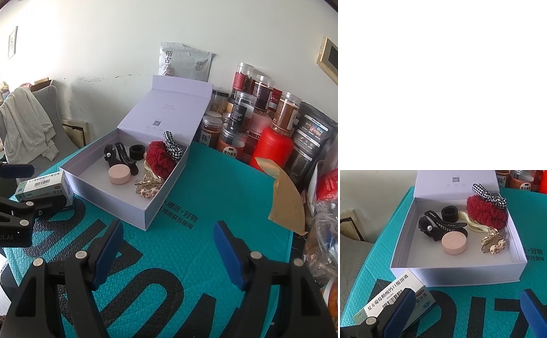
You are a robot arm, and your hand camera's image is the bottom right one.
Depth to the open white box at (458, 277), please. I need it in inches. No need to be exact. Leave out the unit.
10
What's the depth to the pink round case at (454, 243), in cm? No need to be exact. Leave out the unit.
31
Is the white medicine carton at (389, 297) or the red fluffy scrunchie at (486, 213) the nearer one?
white medicine carton
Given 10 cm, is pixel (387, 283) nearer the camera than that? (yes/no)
No
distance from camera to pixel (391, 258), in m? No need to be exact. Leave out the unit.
0.34
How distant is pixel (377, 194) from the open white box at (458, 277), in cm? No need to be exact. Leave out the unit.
63
